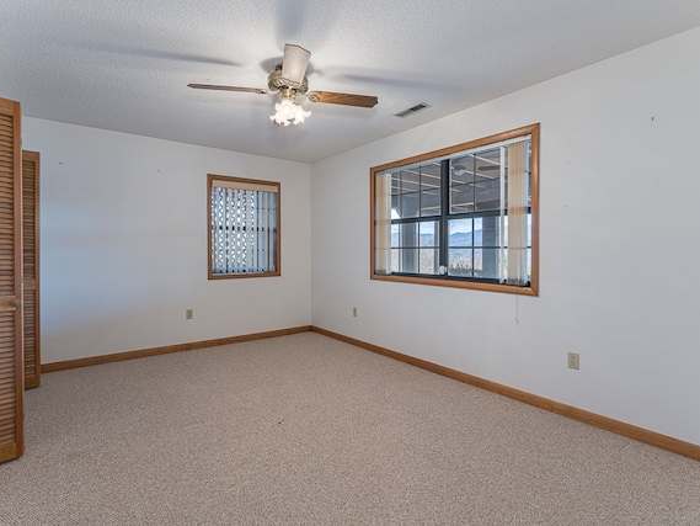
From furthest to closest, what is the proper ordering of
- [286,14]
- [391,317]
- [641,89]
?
[391,317]
[641,89]
[286,14]

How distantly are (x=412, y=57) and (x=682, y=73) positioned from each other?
1590mm

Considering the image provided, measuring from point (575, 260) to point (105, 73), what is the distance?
144 inches

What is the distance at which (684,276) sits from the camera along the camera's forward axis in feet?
7.38

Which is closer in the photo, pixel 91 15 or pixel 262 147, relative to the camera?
pixel 91 15

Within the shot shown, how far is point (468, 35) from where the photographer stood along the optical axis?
224cm

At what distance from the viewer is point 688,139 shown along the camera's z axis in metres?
2.22

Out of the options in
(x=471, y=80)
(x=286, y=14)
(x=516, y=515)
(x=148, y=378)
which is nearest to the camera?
(x=516, y=515)

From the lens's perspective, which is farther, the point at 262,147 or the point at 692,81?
the point at 262,147

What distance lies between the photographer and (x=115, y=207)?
13.3 ft

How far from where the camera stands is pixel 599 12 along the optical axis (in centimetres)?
204

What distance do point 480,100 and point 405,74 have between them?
2.82ft

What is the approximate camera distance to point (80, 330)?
386 cm

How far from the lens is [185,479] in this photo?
76.6 inches

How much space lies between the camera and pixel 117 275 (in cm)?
406

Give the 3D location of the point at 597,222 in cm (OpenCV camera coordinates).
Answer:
(171, -28, 261)

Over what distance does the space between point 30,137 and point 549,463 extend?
507 centimetres

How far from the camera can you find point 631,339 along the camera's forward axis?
8.06ft

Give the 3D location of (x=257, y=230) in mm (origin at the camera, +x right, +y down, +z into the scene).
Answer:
(-1267, -439, 5094)

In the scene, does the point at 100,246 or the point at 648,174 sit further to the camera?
the point at 100,246

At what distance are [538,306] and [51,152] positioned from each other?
187 inches

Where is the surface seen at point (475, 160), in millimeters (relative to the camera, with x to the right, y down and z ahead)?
(1163, -948, 3481)

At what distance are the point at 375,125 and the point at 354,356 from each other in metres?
2.52
